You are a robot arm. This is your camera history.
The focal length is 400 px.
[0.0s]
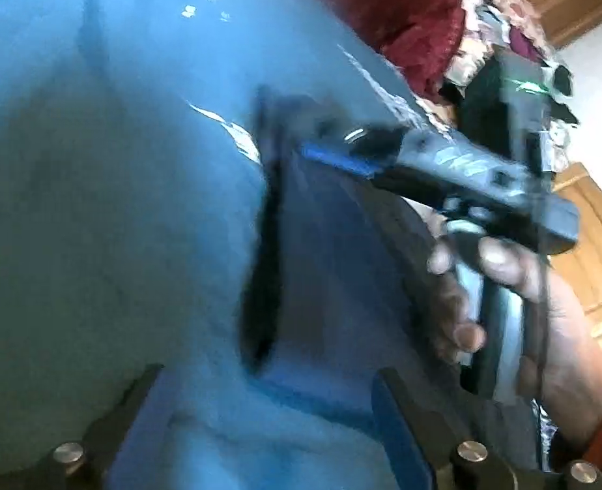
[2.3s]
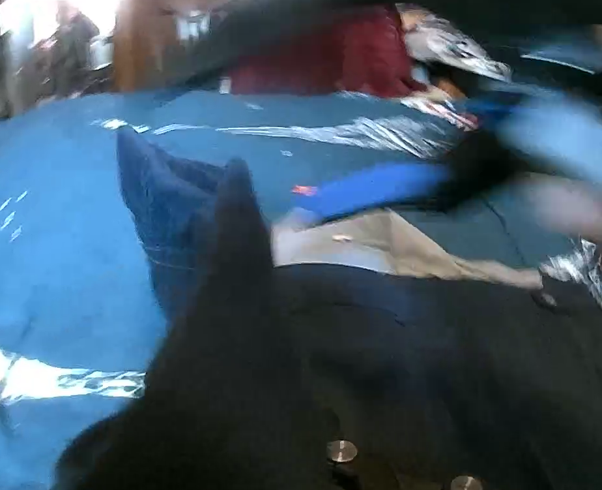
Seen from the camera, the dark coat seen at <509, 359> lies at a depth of 25.3 cm.
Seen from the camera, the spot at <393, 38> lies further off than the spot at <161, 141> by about 66.8 cm.
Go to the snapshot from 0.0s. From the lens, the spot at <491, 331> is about 20.9 cm away.
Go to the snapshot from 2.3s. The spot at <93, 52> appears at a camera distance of 177.0 cm.
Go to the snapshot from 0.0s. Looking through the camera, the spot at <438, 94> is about 158.7 cm away.
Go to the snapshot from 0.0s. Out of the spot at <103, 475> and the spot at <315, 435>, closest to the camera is the spot at <103, 475>.
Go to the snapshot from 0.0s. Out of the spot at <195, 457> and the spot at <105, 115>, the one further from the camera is the spot at <105, 115>.
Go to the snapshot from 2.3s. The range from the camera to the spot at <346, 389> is 22.8 cm.
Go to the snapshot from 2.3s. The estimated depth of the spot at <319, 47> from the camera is 129.1 cm.
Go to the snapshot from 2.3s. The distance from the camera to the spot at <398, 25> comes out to 132.5 cm.
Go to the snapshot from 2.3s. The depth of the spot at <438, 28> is 136.5 cm.
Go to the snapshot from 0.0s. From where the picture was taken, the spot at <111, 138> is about 15.9 cm away.
